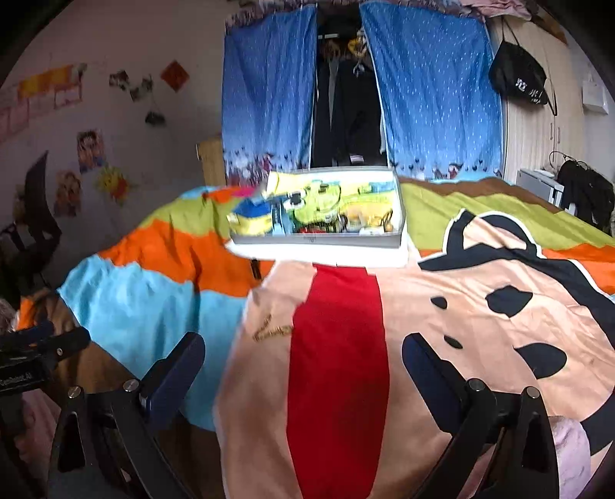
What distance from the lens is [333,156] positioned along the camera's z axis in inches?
47.14

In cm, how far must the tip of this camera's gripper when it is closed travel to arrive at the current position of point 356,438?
13.4

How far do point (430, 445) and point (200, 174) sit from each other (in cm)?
291.3

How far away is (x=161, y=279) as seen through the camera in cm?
39.5

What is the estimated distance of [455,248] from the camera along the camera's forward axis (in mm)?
390

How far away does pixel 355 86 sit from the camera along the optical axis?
0.968m

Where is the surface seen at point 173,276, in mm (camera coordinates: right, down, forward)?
(-253, 18, 413)

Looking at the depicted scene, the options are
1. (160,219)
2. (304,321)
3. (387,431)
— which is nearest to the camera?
(387,431)

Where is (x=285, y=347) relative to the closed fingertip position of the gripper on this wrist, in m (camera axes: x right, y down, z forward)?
(-0.023, 0.059, 0.140)

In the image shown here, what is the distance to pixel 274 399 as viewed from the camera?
217mm

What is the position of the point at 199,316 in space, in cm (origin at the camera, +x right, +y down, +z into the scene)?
(-15.5, 7.4, 32.4)

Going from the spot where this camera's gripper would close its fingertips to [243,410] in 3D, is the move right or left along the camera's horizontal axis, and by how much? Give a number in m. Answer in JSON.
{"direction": "left", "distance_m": 0.062}

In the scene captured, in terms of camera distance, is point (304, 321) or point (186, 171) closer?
point (304, 321)

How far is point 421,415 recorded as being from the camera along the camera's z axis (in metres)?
0.167

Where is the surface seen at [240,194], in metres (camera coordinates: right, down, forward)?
(-0.208, -0.243, 0.737)

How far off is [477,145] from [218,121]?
276.6 centimetres

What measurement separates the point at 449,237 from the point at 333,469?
17.12 inches

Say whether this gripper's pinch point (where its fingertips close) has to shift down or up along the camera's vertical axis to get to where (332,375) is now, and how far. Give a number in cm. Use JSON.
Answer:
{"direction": "down", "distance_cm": 7.7}

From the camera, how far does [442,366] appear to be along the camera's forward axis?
0.073 meters

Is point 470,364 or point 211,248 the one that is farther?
point 211,248

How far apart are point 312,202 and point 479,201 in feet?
1.401

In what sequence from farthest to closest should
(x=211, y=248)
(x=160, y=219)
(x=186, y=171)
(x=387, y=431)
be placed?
1. (x=186, y=171)
2. (x=160, y=219)
3. (x=211, y=248)
4. (x=387, y=431)

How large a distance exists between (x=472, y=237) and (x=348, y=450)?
44.3cm

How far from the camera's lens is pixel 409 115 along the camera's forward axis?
916mm

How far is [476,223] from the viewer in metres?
0.402

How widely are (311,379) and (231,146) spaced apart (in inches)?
58.09

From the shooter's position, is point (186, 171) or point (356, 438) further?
point (186, 171)
